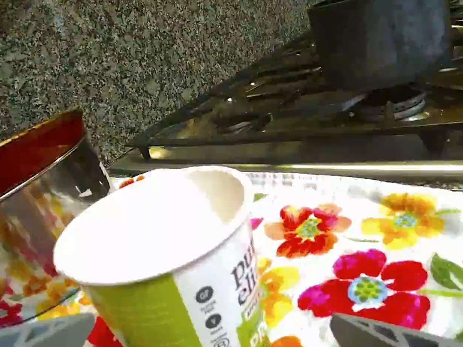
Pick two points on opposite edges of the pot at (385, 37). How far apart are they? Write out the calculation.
Actual size ≈ 13.6 cm
Edges: (317, 52), (450, 18)
Size in pixels = √((450 − 317)² + (52 − 18)²) = 137 px
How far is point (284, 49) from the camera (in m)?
0.862
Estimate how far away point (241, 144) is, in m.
0.431
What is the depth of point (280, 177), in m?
0.327
